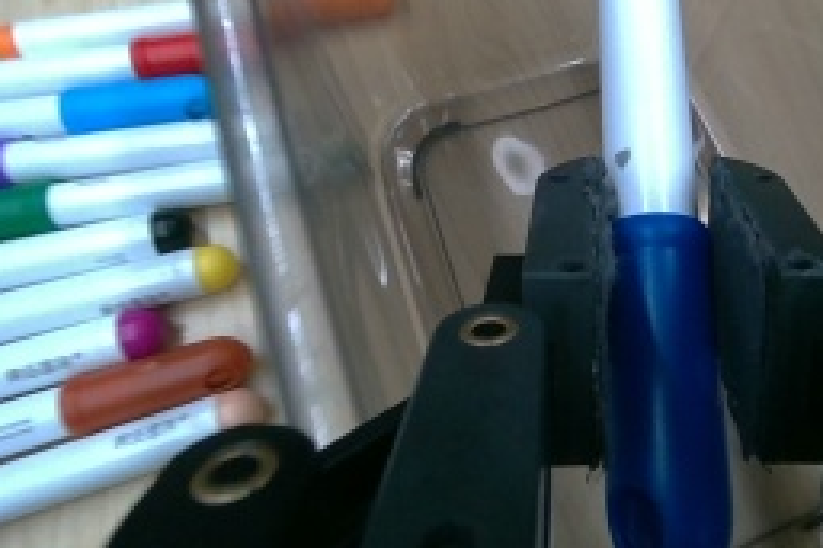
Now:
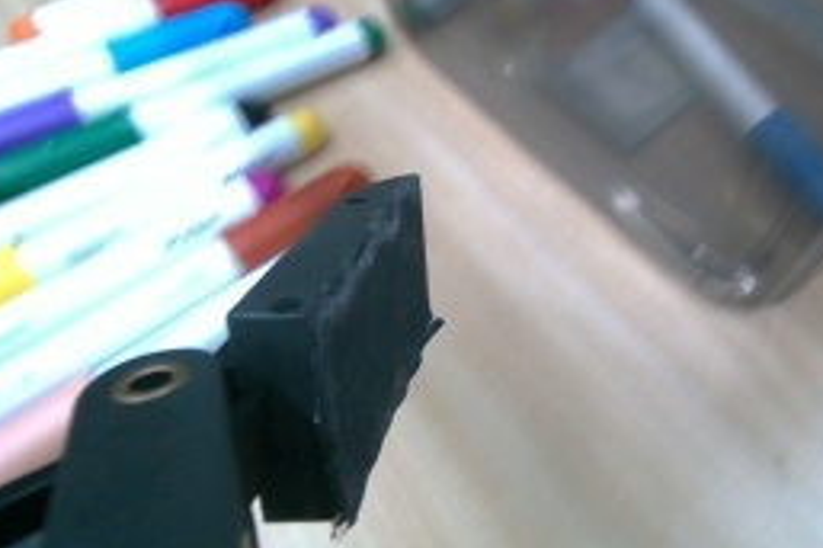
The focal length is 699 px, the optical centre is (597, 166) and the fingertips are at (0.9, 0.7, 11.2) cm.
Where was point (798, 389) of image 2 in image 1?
out of view
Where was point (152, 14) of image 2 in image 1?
[128, 68]
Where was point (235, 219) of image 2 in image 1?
[90, 367]
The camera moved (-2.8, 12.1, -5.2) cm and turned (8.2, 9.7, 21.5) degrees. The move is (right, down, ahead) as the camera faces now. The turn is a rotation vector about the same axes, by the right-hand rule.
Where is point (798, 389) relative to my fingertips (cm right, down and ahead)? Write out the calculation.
Same point in image 1: out of view, so can't triangulate
Estimated depth: about 21.2 cm
Right of the camera = (x - centre x) * depth / focal length = (798 - 597) * 21.2 / 699 = 6.1 cm
Down from the camera = (y - centre y) * depth / focal length = (389 - 166) * 21.2 / 699 = 6.8 cm
Offset = (right, down, depth) - fingertips = (6.1, 6.8, 21.2) - (0.9, 0.7, 11.2) = (5.2, 6.1, 10.0) cm
Between the fingers? no
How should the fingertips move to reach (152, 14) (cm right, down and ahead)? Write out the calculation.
Same point in image 1: (128, 68)
Lens distortion: small
Corrected for the turn = (128, 68) rotated by (-8.2, -9.7, -21.5) degrees = (-55, 390)
Parallax in y = 390 - 14 = 376 px
Pixels from centre = 390 - 166 = 224 px
Depth = (focal length * move down - pixels from centre * move ahead) / parallax = (699 * 12.1 - 224 * (-5.2)) / 376 = (8457.9 - (-1164.8)) / 376 = 9622.7 / 376 = 25.6 cm
Right of the camera: about -16.5 cm
Down from the camera: about -5.6 cm
Offset = (right, down, depth) - fingertips = (-16.5, -5.6, 25.6) - (0.9, 0.7, 11.2) = (-17.4, -6.3, 14.4) cm
Between the fingers? no
